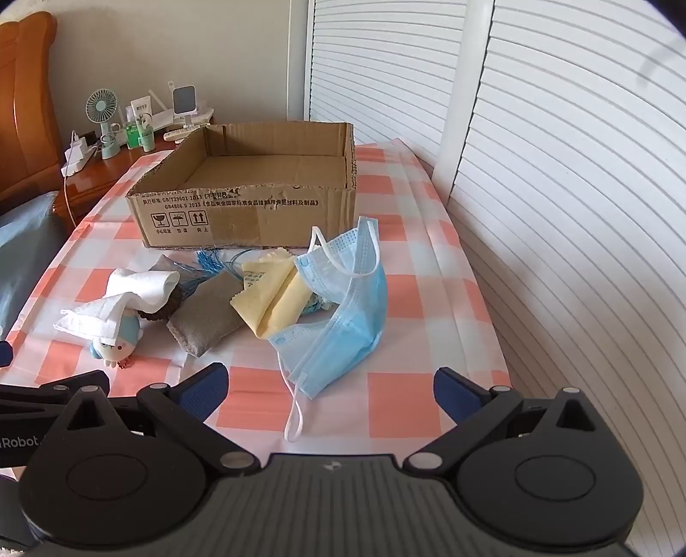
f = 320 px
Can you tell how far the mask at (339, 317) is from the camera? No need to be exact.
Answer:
10 in
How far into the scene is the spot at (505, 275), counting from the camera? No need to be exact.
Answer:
16 in
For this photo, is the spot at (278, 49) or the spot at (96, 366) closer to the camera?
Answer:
The spot at (96, 366)
